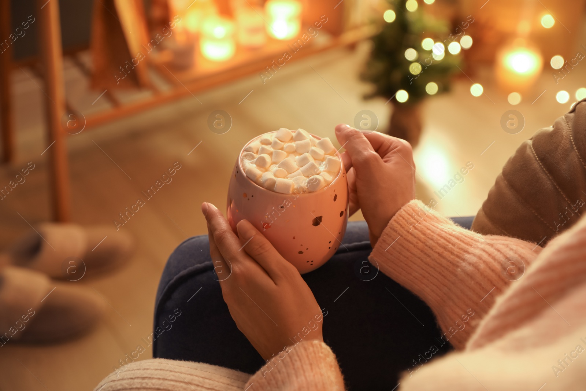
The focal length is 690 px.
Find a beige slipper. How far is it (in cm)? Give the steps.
Pixel: (72, 250)
Opposite edges: (7, 252), (133, 249)
Span in the image = √((133 − 7)² + (252 − 249)²) = 126 px
Actual span ≈ 18.6 cm
Distance from the camera = focal length × actual span / span in the image = 690 × 18.6 / 126 = 101.9 cm
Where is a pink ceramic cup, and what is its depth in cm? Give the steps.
Pixel: (292, 216)
Opposite edges: (228, 194), (342, 234)
Span in the image = √((342 − 228)² + (234 − 194)²) = 121 px
Actual span ≈ 10.2 cm
Distance from the camera = focal length × actual span / span in the image = 690 × 10.2 / 121 = 58.2 cm
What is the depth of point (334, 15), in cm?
141.9
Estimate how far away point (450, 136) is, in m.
1.34
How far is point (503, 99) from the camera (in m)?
1.42
